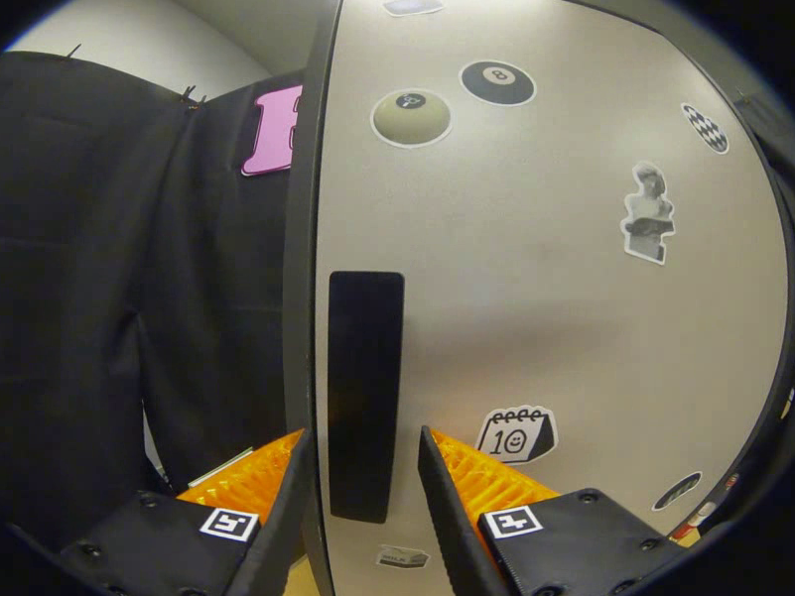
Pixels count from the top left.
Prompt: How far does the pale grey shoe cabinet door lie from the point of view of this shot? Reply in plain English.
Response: About 13.2cm from the camera.

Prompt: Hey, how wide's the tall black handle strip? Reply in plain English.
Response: Best guess: 3.4cm.

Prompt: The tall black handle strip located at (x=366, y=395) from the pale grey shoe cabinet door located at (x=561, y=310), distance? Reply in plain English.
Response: Estimated: 10.1cm.

